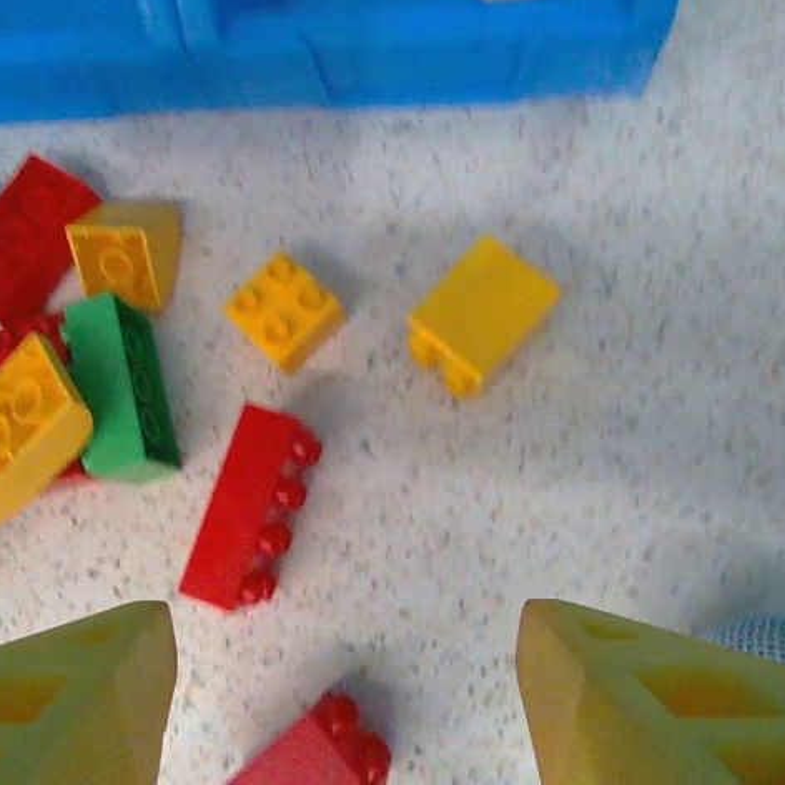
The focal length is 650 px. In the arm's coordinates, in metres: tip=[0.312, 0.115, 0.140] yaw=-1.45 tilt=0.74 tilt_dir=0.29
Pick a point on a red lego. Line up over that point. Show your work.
Red lego: at (245, 531)
Spot straight below the gripper: (406, 596)
Error right in the image ≈ -0.047 m
Error up in the image ≈ 0.021 m
Image right, in the arm's axes = (cos(yaw), sin(yaw)) = (cos(-1.45), sin(-1.45)) = (0.121, -0.993)
Image up, in the arm's axes = (-sin(yaw), cos(yaw)) = (0.993, 0.121)
Move = error right · image right + error up · image up = -0.047 · (0.121, -0.993) + 0.021 · (0.993, 0.121) = (0.015, 0.049) m
New position = tip + move = (0.312, 0.115) + (0.015, 0.049) = (0.327, 0.164) m
Distance to move = √(0.015² + 0.049²) = 0.051 m
Already lined up (within 0.02 m)? 0.051 ≥ 0.02, so no
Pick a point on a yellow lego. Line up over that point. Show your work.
Yellow lego: at (20, 434)
Spot straight below the gripper: (406, 596)
Error right in the image ≈ -0.119 m
Error up in the image ≈ 0.052 m
Image right, in the arm's axes = (cos(yaw), sin(yaw)) = (cos(-1.45), sin(-1.45)) = (0.121, -0.993)
Image up, in the arm's axes = (-sin(yaw), cos(yaw)) = (0.993, 0.121)
Move = error right · image right + error up · image up = -0.119 · (0.121, -0.993) + 0.052 · (0.993, 0.121) = (0.037, 0.124) m
New position = tip + move = (0.312, 0.115) + (0.037, 0.124) = (0.349, 0.239) m
Distance to move = √(0.037² + 0.124²) = 0.129 m
Already lined up (within 0.02 m)? 0.129 ≥ 0.02, so no
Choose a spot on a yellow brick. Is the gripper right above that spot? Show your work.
Yellow brick: at (283, 310)
Spot straight below the gripper: (406, 596)
Error right in the image ≈ -0.039 m
Error up in the image ≈ 0.097 m
Image right, in the arm's axes = (cos(yaw), sin(yaw)) = (cos(-1.45), sin(-1.45)) = (0.121, -0.993)
Image up, in the arm's axes = (-sin(yaw), cos(yaw)) = (0.993, 0.121)
Move = error right · image right + error up · image up = -0.039 · (0.121, -0.993) + 0.097 · (0.993, 0.121) = (0.092, 0.050) m
New position = tip + move = (0.312, 0.115) + (0.092, 0.050) = (0.404, 0.165) m
Distance to move = √(0.092² + 0.050²) = 0.105 m
Lined up (within 0.02 m)? 0.105 ≥ 0.02, so no
